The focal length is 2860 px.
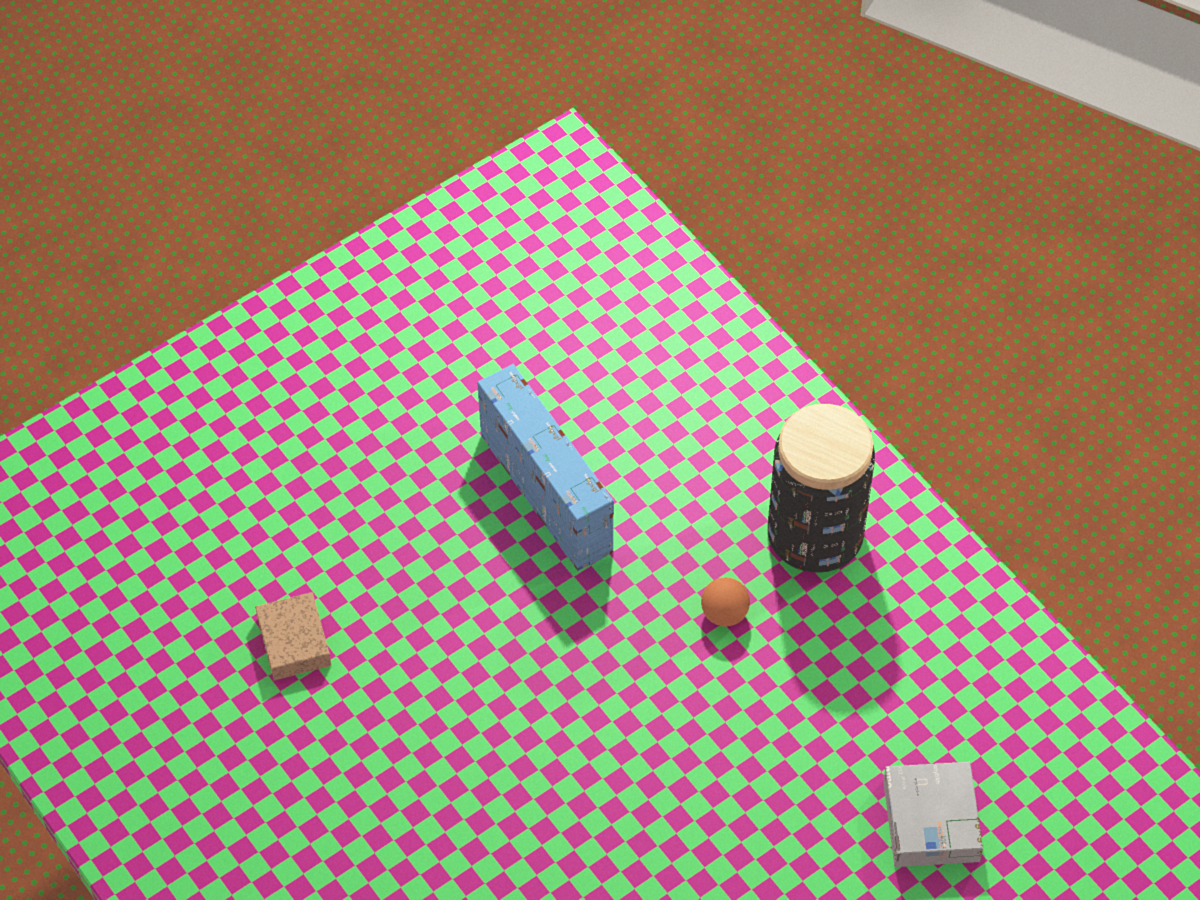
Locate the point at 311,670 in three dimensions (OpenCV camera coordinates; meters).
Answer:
(-0.250, 0.191, 2.477)

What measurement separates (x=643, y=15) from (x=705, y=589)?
1488 mm

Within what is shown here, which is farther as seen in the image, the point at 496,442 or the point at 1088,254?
the point at 1088,254

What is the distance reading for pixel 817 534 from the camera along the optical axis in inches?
97.18

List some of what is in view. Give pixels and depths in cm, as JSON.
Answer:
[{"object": "box", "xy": [293, 636], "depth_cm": 247.1}]

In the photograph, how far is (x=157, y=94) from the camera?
372.7cm

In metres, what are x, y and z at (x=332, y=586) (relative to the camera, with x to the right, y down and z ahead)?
(-0.236, 0.121, 2.524)

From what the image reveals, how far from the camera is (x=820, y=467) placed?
2.409 metres

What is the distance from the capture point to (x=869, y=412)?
345.6 cm

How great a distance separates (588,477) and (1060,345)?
3.901ft

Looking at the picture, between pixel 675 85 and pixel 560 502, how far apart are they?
4.486 ft

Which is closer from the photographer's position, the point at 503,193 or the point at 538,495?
the point at 538,495

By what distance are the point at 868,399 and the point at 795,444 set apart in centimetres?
105.9

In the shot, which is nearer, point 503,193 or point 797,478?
point 797,478

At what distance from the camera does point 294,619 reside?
8.137 ft

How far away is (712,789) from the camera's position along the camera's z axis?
2416 millimetres

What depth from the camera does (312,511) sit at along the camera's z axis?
2.566 metres

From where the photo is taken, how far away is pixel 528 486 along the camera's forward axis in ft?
8.348
